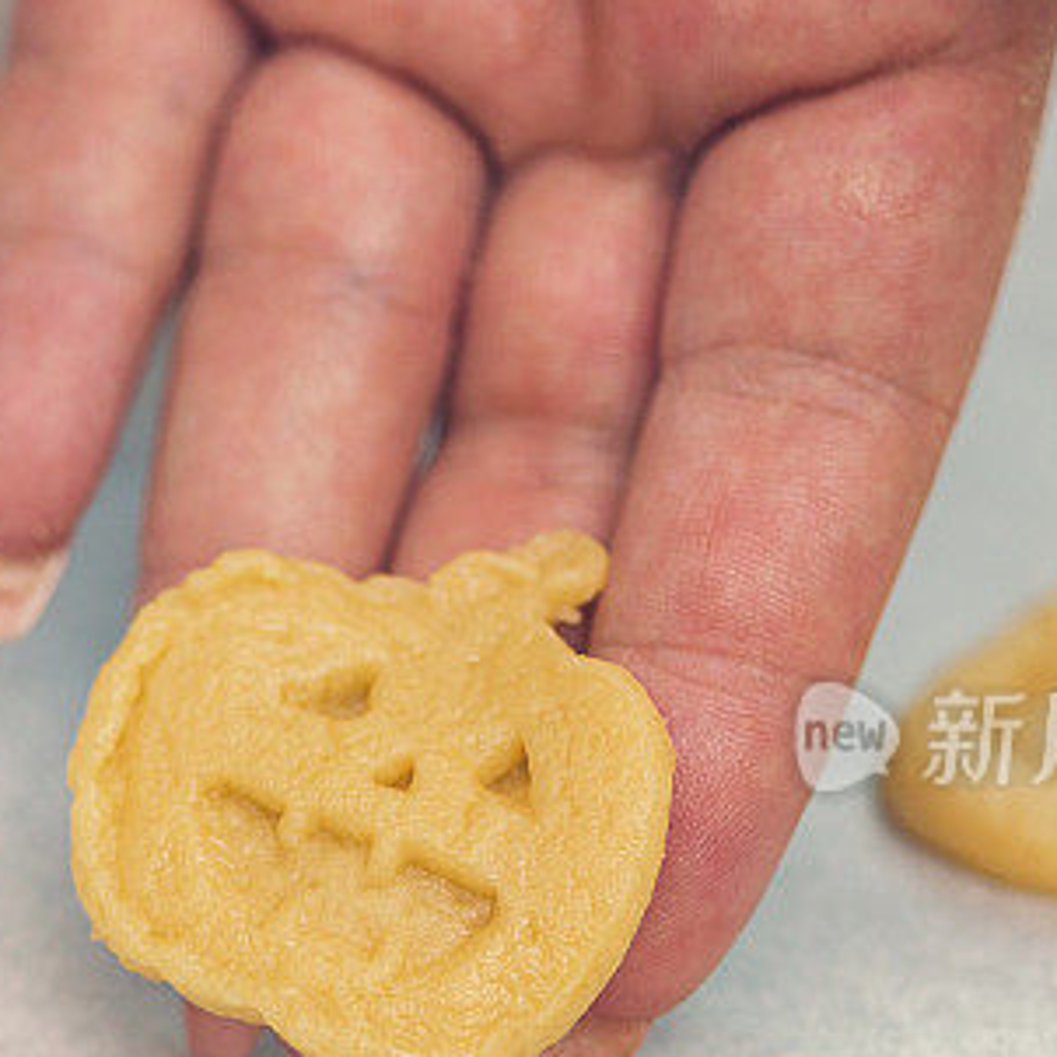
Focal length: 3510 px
Operator: Is the jack-o'-lantern face cutout at (376,810) nearer to the point the photo was taken from than the point at (1044,467)? Reply YES or NO.
Robot: YES
Operator: Depth to the point at (761,439), please. Tell me briefly.
Robot: About 29.5 centimetres from the camera.
Operator: How far would I have to move to get from the point at (785,999) to the jack-o'-lantern face cutout at (376,810) in a straight line? Answer in a sentence.
Robot: The distance is about 4.8 centimetres.
Operator: Is the point at (698,64) out past 24 centimetres from the camera? Reply YES or NO.
Robot: YES
Operator: How far off is the point at (1044,467) from the point at (761,439)? Tell me briefly.
Robot: approx 8.8 centimetres
Operator: How far away from the viewer does the point at (785,999) sit? Tell me briefly.
Robot: Estimated at 30.5 centimetres.
